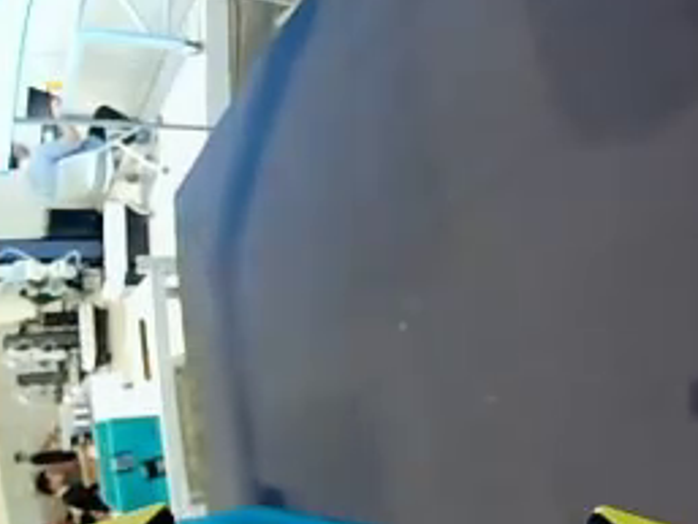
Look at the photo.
Looking at the spot at pixel (131, 267) and the spot at pixel (50, 90), the camera sits closer to the spot at pixel (50, 90).
The spot at pixel (109, 332) sits 512 cm from the camera.
From the lens, the spot at pixel (150, 370) is about 168 cm away.
